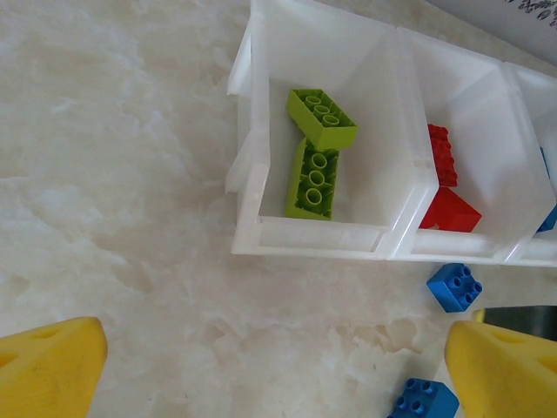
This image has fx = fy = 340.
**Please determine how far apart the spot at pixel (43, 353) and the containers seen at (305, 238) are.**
Measured in 3D, the distance from the spot at pixel (43, 353) to the containers seen at (305, 238) is 17.4cm.

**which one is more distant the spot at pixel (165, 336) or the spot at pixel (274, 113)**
Measured from the camera, the farther of the spot at pixel (165, 336) and the spot at pixel (274, 113) is the spot at pixel (274, 113).

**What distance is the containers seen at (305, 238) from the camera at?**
The containers seen at (305, 238) appears at a camera distance of 23.0cm.

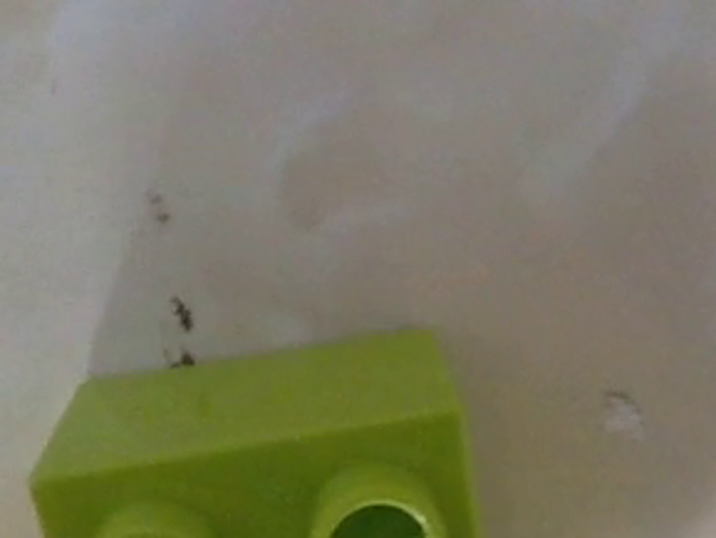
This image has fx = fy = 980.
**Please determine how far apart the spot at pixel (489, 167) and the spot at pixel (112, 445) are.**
Measured in 3D, the distance from the spot at pixel (489, 167) to the spot at pixel (112, 445) is 3.9cm.

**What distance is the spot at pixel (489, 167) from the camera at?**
The spot at pixel (489, 167) appears at a camera distance of 8.5cm.

